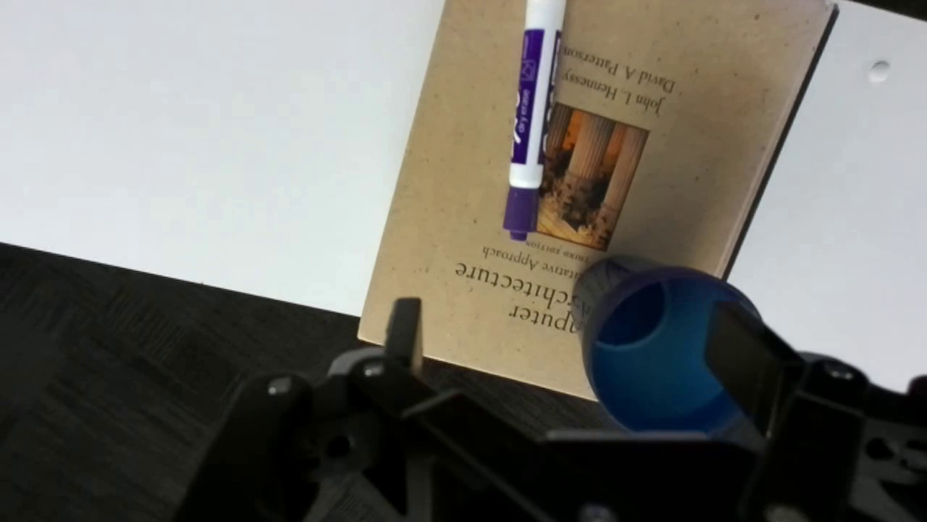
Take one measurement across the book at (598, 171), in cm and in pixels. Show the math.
Real size: about 18.9 cm
Edge pixels: (413, 122), (751, 212)
Size in pixels = sqrt((751 - 413)^2 + (212 - 122)^2) = 350 px
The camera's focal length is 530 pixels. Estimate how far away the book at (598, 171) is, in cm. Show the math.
Distance from the camera = focal length * real size / size in pixels = 530 * 18.9 / 350 = 28.6 cm
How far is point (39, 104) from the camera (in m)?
0.360
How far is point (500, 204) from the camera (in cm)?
28.7
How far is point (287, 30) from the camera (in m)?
0.353
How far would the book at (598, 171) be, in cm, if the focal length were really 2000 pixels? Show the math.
Distance from the camera = focal length * real size / size in pixels = 2000 * 18.9 / 350 = 108.0 cm
